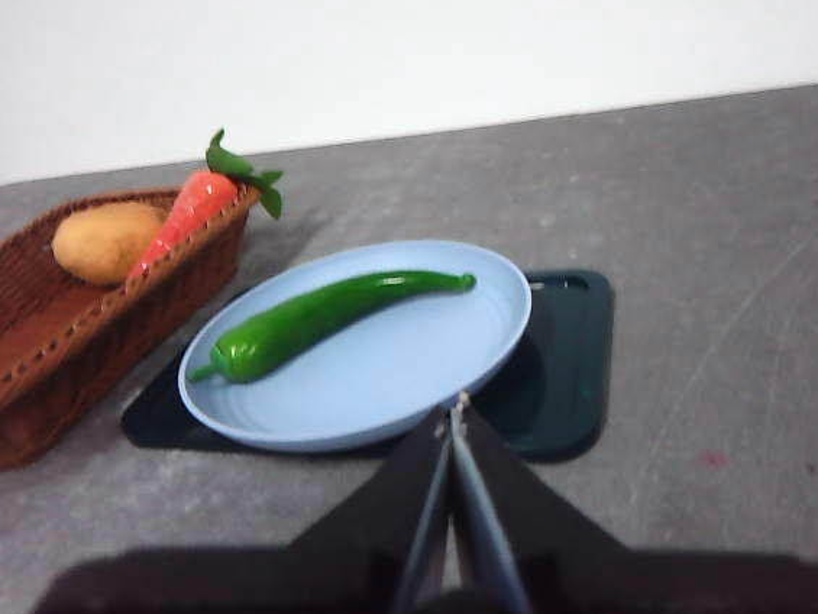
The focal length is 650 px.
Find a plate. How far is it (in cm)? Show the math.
Pixel: (368, 381)
Endpoints: (183, 399), (528, 295)
Size in the image = √((528 − 183)² + (399 − 295)²) = 360 px
True size ≈ 18.9 cm
Distance = focal length × true size / size in the image = 650 × 18.9 / 360 = 34.1 cm
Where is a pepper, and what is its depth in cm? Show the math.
Pixel: (255, 348)
Endpoints: (189, 373), (431, 272)
Size in the image = √((431 − 189)² + (373 − 272)²) = 262 px
True size ≈ 15.3 cm
Distance = focal length × true size / size in the image = 650 × 15.3 / 262 = 38.0 cm
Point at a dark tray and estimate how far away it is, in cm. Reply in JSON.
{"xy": [545, 400], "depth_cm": 32.2}
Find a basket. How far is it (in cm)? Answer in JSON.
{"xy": [58, 338], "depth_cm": 34.5}
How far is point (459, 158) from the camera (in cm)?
66.1
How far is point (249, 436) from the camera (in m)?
0.303
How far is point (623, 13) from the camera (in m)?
0.648
